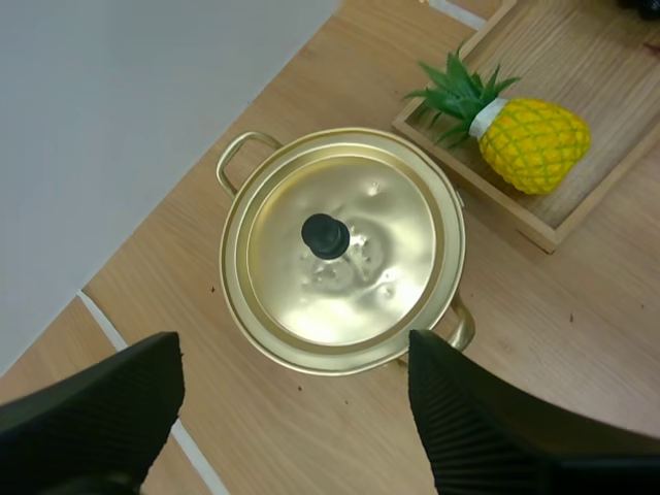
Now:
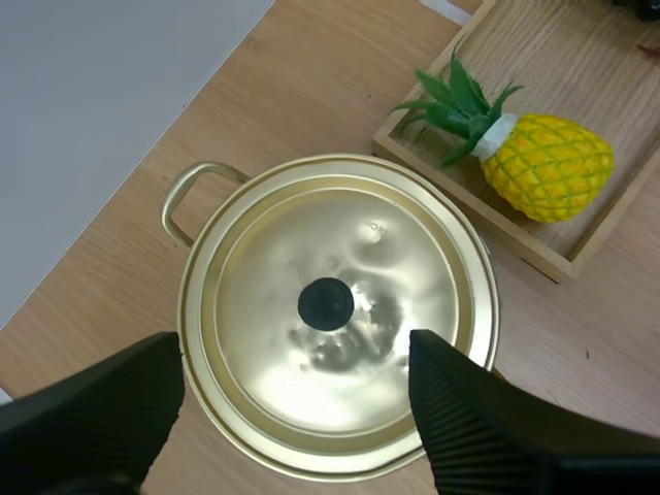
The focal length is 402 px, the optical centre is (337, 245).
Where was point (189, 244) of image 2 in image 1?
[234, 193]
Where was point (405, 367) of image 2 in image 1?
[387, 294]
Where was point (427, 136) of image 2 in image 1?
[440, 123]
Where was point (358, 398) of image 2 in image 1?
[347, 315]
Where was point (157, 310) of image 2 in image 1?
[213, 258]
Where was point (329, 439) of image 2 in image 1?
[321, 346]
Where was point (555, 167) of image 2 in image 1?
[531, 140]
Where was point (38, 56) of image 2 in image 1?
[151, 66]
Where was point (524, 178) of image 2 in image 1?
[506, 151]
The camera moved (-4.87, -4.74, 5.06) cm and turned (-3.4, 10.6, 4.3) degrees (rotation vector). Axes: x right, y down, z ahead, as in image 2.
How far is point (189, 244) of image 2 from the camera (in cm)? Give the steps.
Match in image 1: (234, 193)
Lens distortion: small
Corrected for the turn = (234, 193) rotated by (3.4, -10.6, -4.3) degrees = (143, 175)
Shift in y = 175 - 244 = -69 px
Pixels from centre = 175 - 245 = -70 px
Depth = (focal length * move down - pixels from centre * move ahead) / shift = (402 * (-4.74) - (-70) * 5.06) / (-69) = (-1905.48 - (-354.2)) / (-69) = -1551.28 / (-69) = 22.5 cm
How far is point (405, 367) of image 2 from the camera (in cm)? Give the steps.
Match in image 1: (387, 294)
Lens distortion: small
Corrected for the turn = (387, 294) rotated by (3.4, -10.6, -4.3) degrees = (315, 269)
Shift in y = 269 - 367 = -98 px
Pixels from centre = 269 - 245 = 24 px
Depth = (focal length * move down - pixels from centre * move ahead) / shift = (402 * (-4.74) - 24 * 5.06) / (-98) = (-1905.48 - 121.44) / (-98) = -2026.92 / (-98) = 20.7 cm
